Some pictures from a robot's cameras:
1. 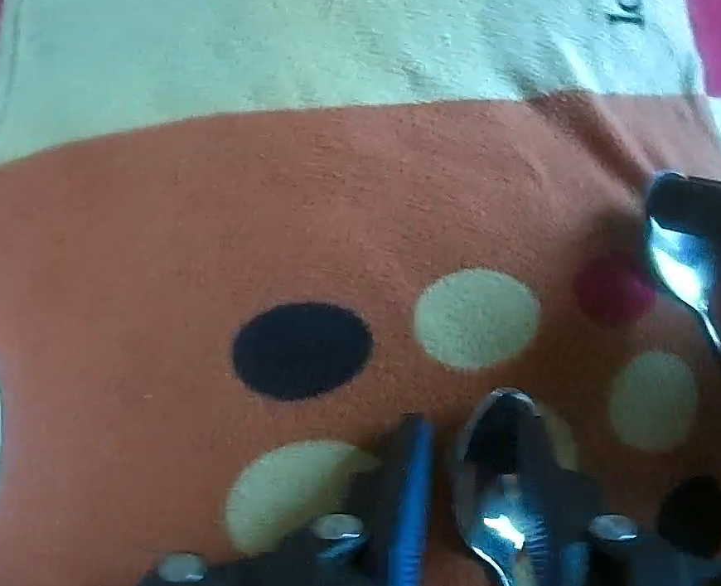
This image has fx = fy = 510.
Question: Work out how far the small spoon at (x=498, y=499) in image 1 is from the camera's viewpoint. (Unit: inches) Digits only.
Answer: 4.6

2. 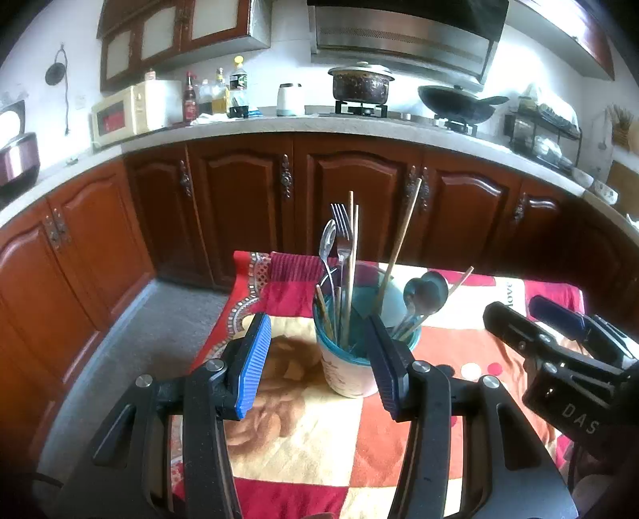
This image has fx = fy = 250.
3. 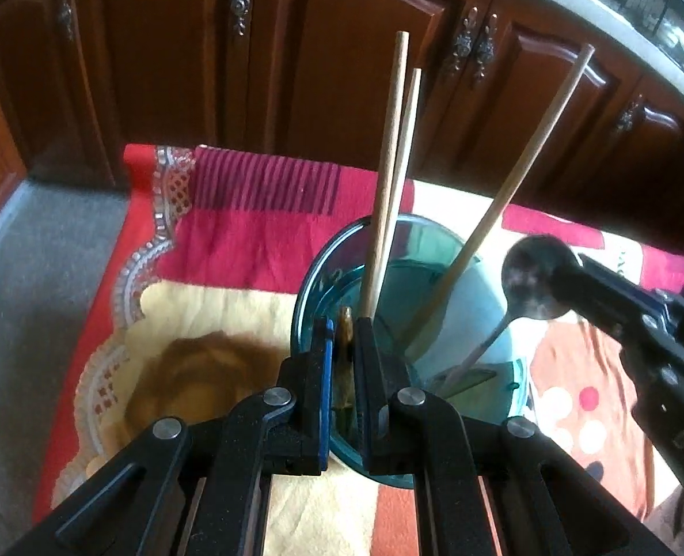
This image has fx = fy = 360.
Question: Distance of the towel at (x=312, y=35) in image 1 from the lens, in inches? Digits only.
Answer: 7.1

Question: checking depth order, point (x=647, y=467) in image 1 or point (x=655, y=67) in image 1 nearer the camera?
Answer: point (x=647, y=467) in image 1

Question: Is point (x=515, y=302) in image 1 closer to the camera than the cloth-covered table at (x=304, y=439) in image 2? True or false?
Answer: true

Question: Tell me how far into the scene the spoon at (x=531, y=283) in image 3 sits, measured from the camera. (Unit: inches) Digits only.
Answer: 5.5

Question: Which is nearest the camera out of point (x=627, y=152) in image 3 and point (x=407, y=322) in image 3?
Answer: point (x=407, y=322) in image 3

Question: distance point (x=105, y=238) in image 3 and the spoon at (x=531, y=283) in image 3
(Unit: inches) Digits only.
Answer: 40.5

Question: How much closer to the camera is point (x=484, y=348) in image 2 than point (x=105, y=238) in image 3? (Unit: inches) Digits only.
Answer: 19.7

